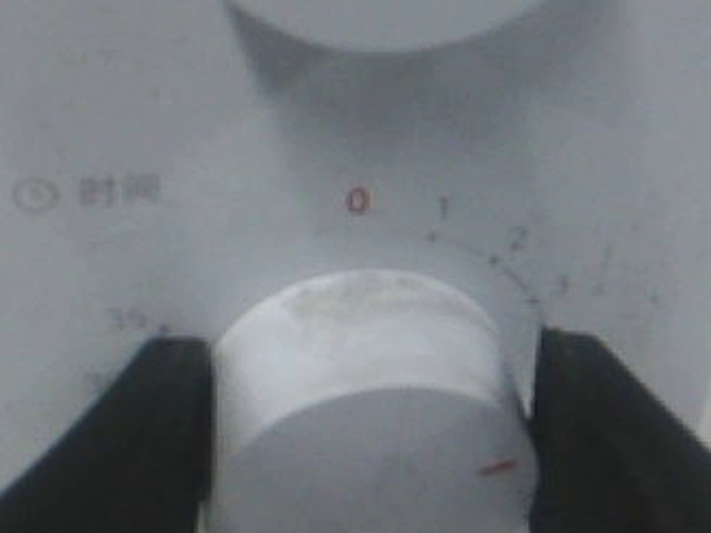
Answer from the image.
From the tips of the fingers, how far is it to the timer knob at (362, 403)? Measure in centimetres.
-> 1.2 cm
